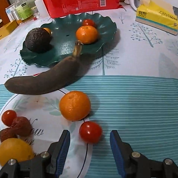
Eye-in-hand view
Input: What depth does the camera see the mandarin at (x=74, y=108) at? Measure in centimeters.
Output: 13.0
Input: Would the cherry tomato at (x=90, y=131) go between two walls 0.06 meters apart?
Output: Yes
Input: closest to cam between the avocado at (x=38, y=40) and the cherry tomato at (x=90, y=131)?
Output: cherry tomato
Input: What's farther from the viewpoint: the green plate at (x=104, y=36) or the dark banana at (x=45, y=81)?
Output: green plate
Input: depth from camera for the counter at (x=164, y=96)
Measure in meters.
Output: 0.152
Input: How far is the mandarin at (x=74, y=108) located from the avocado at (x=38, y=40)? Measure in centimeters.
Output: 17.7
